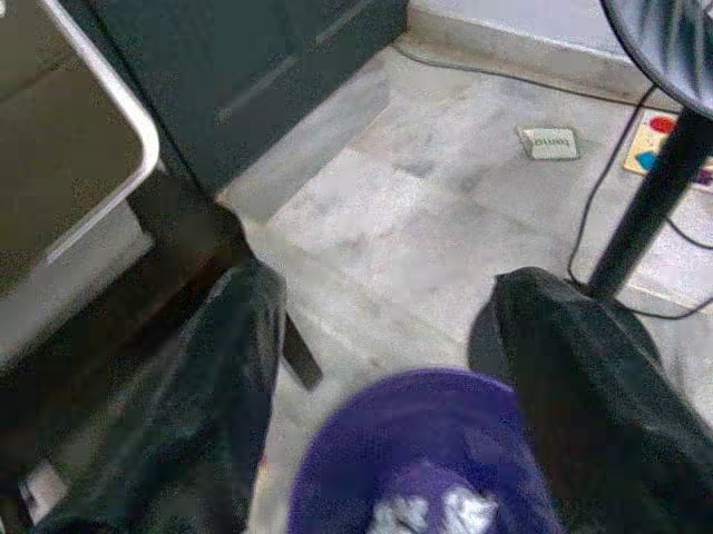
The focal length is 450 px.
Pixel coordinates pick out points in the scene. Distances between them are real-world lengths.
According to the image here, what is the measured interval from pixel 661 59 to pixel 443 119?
0.866 m

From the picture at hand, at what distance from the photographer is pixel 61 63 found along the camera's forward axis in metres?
0.281

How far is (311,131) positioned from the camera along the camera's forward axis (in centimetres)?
110.3

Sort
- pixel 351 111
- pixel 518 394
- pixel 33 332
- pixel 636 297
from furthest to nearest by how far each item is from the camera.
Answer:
pixel 351 111 → pixel 636 297 → pixel 33 332 → pixel 518 394

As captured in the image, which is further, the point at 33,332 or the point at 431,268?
the point at 431,268

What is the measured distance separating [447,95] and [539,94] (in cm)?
21.4

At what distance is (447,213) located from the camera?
920 mm

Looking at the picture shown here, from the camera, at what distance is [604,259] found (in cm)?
52.8

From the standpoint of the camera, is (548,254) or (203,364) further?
(548,254)

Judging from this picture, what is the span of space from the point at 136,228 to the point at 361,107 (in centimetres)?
84.2

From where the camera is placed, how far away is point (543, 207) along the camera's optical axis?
894 mm

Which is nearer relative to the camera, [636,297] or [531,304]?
[531,304]

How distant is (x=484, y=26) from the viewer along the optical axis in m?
1.108

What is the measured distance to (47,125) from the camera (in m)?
0.283

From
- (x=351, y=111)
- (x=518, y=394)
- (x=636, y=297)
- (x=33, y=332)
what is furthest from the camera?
(x=351, y=111)

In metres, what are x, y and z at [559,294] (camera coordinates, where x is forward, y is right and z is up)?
(0.082, 0.037, -0.005)

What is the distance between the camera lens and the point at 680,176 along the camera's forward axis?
400 millimetres

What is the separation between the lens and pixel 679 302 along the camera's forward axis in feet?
2.432

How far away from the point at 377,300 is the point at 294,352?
8.98 inches

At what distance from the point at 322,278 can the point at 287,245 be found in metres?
0.114

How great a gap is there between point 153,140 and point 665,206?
1.503 feet

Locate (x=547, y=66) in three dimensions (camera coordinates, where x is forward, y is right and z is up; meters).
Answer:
(1.074, 0.455, 0.472)

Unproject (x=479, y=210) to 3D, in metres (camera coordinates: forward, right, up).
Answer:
(0.911, 0.248, 0.107)
